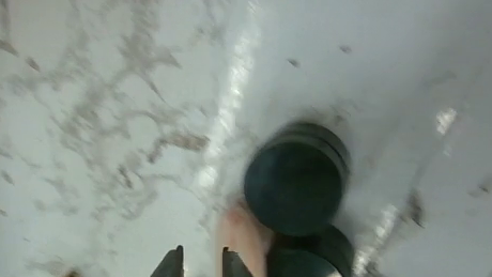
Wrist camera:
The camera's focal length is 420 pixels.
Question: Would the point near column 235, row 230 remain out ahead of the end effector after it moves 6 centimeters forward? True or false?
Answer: False.

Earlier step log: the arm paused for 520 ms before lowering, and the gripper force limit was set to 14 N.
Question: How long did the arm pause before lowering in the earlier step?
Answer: The arm paused for 520 ms before lowering.

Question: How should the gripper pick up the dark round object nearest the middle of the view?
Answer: Grip it gently by its sides.

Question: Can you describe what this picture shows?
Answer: A blurry close-up shows two dark round objects that look like caps, one partly hidden by the other, beside something pinkish on a scuffed, pale surface with brownish marks.

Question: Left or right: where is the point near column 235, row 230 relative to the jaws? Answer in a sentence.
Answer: Measured against the claw, the point near column 235, row 230 lies right.

